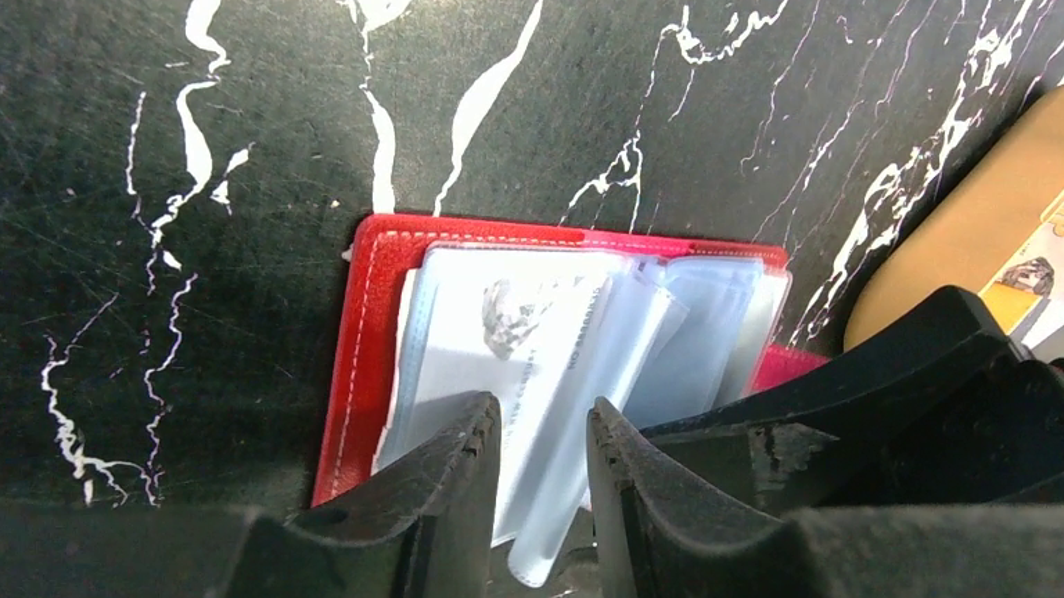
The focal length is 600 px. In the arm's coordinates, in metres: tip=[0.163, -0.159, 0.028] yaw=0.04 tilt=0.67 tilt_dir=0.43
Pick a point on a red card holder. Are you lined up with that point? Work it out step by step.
Red card holder: pixel (394, 236)
Going straight down, the gripper lands at: (516, 380)
Error right in the image ≈ -0.024 m
Error up in the image ≈ 0.047 m
Image right, in the arm's axes = (cos(yaw), sin(yaw)) = (cos(0.04), sin(0.04)) = (0.999, 0.040)
Image up, in the arm's axes = (-sin(yaw), cos(yaw)) = (-0.040, 0.999)
Move = error right × image right + error up × image up = -0.024 × (0.999, 0.040) + 0.047 × (-0.040, 0.999) = (-0.026, 0.046) m
New position = tip + move = (0.163, -0.159) + (-0.026, 0.046) = (0.137, -0.113) m
Distance to move = √((-0.026)² + 0.046²) = 0.053 m
Lined up (within 0.02 m)? 0.053 ≥ 0.02, so no
